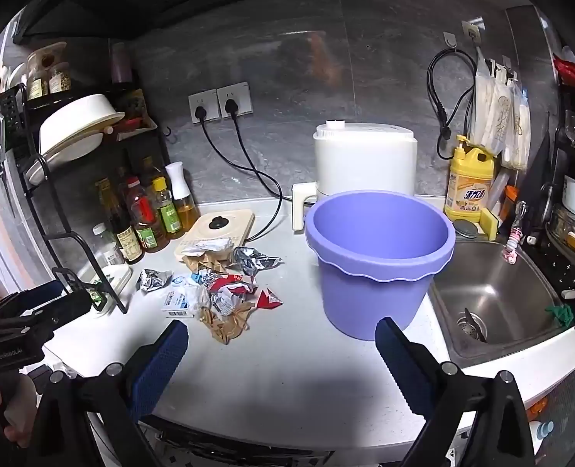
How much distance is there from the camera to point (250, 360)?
301mm

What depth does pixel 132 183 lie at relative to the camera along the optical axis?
0.514 m

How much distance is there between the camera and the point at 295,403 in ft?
0.785

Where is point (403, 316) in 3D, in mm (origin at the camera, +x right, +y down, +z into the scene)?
(153, 106, 269)

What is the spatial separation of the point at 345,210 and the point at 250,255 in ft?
0.702

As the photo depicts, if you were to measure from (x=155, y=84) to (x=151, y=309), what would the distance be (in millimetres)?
618

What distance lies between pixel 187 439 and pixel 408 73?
2.806 feet

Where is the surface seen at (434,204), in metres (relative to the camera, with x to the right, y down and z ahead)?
(0.437, -0.092, 0.608)

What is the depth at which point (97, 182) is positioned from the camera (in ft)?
1.547

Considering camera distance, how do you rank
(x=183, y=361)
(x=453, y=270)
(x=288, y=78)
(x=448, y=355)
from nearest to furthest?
(x=448, y=355), (x=183, y=361), (x=453, y=270), (x=288, y=78)

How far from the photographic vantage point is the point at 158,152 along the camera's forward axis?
61.3 cm

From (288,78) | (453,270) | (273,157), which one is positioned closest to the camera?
(453,270)

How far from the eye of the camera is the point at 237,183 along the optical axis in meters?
0.668

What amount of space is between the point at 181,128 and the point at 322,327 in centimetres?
62.7

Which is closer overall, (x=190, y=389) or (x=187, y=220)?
(x=190, y=389)

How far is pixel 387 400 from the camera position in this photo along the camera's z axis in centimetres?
22.1

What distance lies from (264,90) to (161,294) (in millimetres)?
544

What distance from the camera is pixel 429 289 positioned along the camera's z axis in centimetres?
36.6

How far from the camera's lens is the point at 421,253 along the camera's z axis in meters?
0.322

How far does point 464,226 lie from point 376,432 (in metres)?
0.558

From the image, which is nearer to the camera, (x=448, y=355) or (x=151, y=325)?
(x=448, y=355)

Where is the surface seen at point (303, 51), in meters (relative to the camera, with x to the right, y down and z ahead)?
(0.043, -0.454, 0.460)

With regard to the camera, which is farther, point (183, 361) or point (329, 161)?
point (329, 161)
